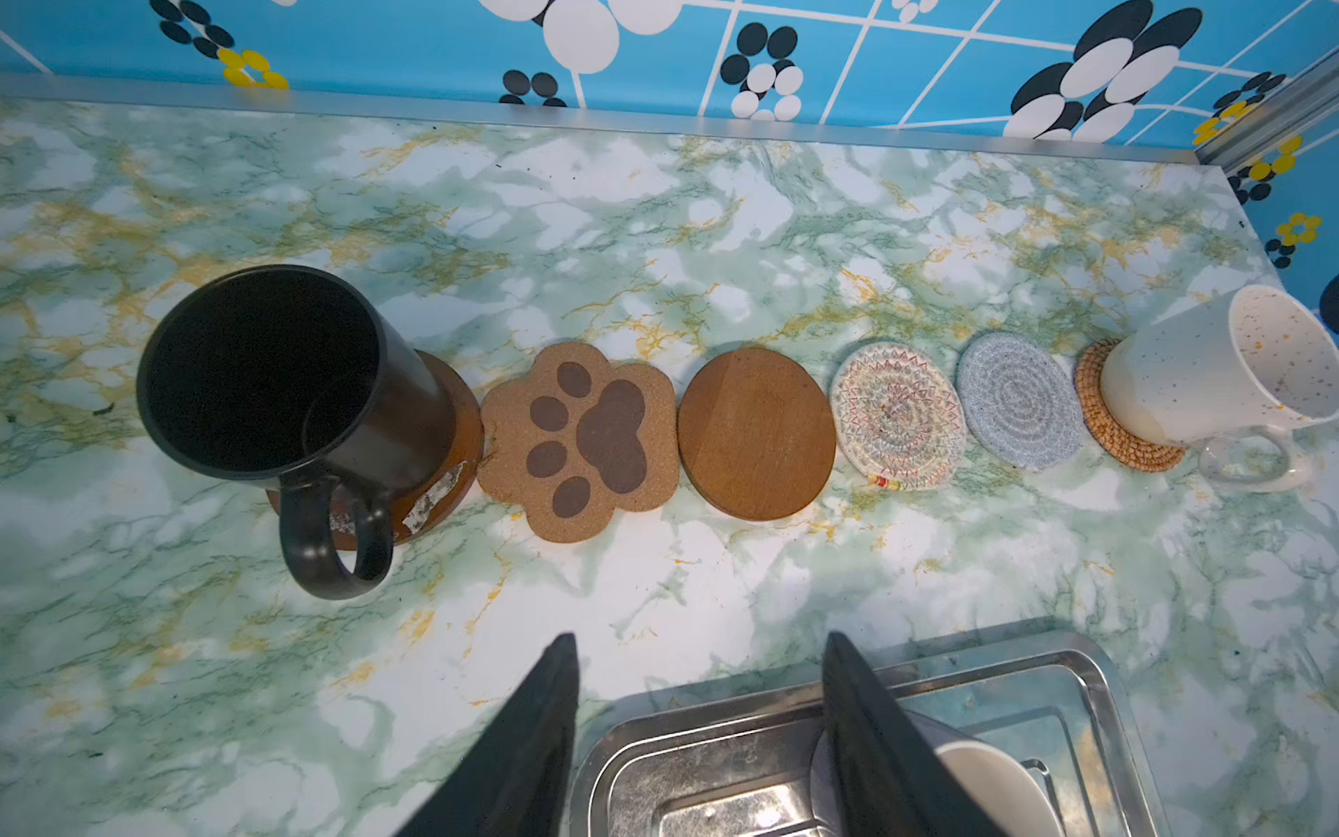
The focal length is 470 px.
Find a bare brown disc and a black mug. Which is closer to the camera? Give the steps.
Bare brown disc: at (757, 434), depth: about 31.4 cm
Black mug: at (291, 376), depth: about 23.4 cm
Compare the depths: 23.4 < 31.4
Closer: black mug
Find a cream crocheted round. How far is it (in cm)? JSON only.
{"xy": [897, 417], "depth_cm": 34.1}
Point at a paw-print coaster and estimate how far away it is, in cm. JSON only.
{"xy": [579, 441], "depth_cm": 29.6}
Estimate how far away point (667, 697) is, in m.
0.267
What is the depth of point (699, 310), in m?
0.344
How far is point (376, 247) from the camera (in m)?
0.312
